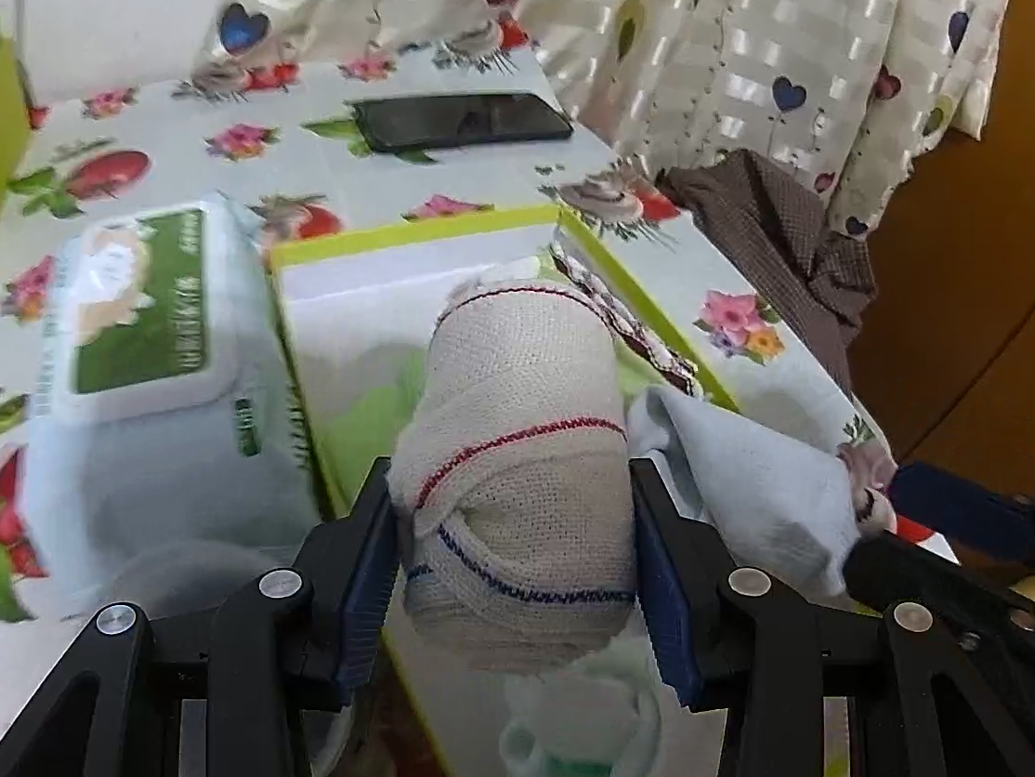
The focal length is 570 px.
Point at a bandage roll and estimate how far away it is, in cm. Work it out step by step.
Location: (522, 449)
Edges: (389, 485), (627, 467)
Size in the image = √((627 - 389)² + (485 - 467)²) = 239 px
Real size ≈ 4.5 cm
Depth = focal length · real size / size in the image = 570 · 4.5 / 239 = 10.7 cm
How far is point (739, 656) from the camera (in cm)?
6.5
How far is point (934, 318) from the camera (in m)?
0.705
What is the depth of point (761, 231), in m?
0.537
